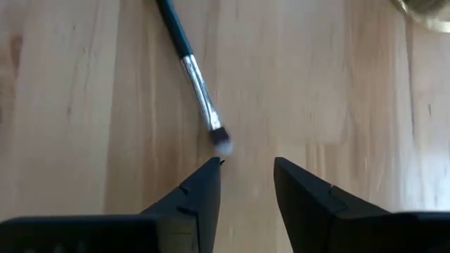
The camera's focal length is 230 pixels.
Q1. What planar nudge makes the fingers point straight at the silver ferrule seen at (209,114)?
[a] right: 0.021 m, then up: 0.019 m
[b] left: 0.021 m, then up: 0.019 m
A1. b

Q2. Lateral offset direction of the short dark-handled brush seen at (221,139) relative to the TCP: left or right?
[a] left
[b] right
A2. a

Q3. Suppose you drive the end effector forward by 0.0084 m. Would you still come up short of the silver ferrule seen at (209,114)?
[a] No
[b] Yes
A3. b

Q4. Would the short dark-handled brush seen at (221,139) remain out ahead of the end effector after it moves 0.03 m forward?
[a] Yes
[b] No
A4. b

